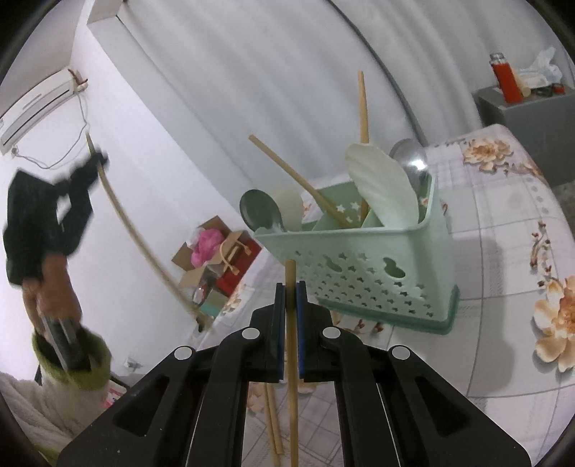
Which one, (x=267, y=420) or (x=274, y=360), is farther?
(x=267, y=420)

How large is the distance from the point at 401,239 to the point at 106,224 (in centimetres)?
168.0

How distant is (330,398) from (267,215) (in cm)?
21.5

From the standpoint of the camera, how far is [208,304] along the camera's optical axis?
119.3cm

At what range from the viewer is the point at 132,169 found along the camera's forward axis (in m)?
1.257

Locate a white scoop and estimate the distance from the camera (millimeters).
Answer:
(381,183), 133 millimeters

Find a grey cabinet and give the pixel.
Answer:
(528, 115)

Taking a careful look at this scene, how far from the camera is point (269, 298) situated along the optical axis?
1.253 feet

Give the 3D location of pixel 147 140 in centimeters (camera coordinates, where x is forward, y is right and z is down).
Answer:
(106.3, -91.1, -60.1)

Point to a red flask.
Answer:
[505,77]

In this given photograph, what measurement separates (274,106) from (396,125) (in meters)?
0.546

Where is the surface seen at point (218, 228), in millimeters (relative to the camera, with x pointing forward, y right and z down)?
(1356, -481, -52)

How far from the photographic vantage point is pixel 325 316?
9.5 centimetres

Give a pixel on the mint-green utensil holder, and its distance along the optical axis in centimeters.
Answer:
(377,266), 14.8 centimeters

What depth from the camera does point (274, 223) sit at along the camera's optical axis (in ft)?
0.838

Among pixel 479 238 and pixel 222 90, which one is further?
pixel 222 90

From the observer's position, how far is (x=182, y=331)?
1.385 m

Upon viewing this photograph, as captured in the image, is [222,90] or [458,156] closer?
[458,156]

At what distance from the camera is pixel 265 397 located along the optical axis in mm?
226

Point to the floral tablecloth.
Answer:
(503, 259)

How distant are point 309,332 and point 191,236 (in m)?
1.465

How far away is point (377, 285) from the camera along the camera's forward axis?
6.73 inches
